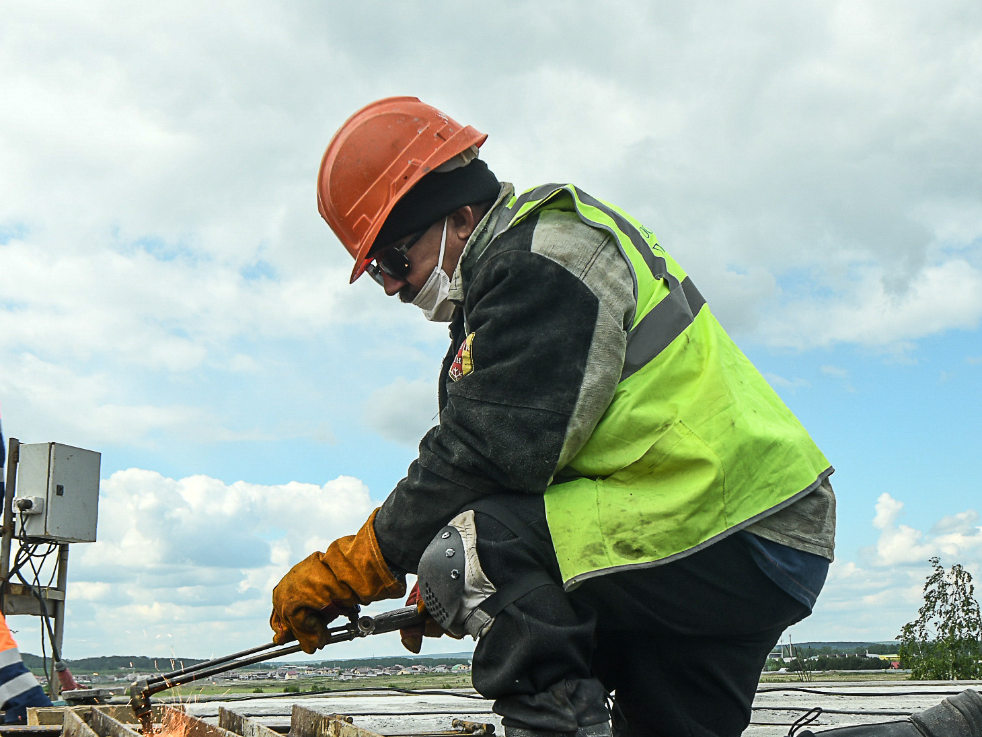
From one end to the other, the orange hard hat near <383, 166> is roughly 0.3 m.
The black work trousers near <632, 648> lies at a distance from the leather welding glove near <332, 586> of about 0.5 m.
